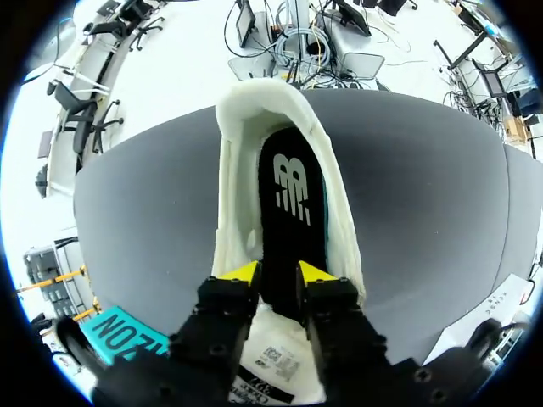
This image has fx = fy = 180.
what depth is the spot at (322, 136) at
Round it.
around 0.09 m
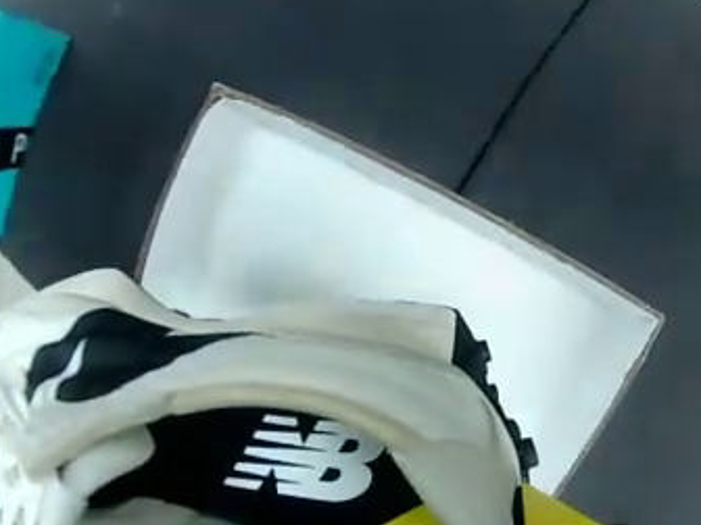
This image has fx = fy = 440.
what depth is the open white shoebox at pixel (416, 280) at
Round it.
around 0.39 m
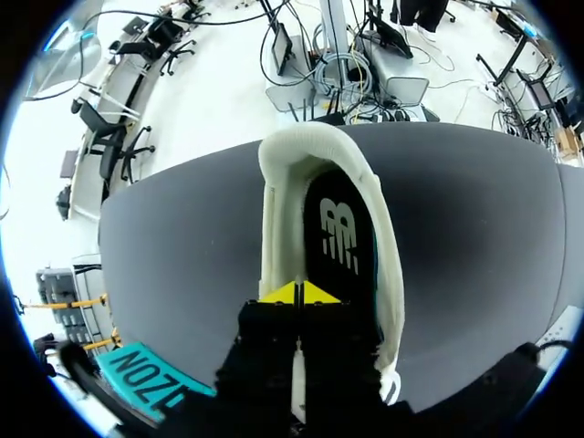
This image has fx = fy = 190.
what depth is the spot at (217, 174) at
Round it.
around 0.23 m
